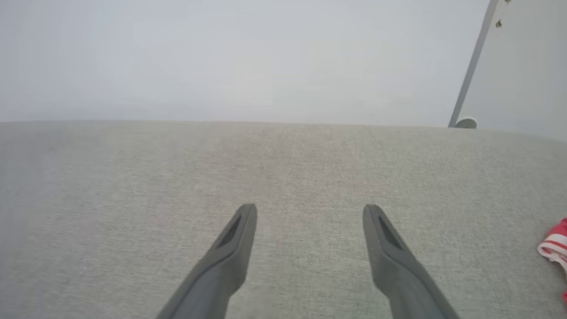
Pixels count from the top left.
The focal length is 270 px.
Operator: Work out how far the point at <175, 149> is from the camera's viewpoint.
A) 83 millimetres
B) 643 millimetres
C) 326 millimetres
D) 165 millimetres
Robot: C) 326 millimetres
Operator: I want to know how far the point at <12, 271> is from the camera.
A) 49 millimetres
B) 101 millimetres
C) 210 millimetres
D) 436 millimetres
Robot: C) 210 millimetres
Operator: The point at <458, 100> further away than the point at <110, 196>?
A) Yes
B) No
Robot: A) Yes
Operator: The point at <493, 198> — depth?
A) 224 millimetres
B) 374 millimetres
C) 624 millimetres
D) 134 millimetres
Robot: A) 224 millimetres
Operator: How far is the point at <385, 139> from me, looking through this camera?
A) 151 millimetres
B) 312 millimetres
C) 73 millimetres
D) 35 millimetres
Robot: B) 312 millimetres
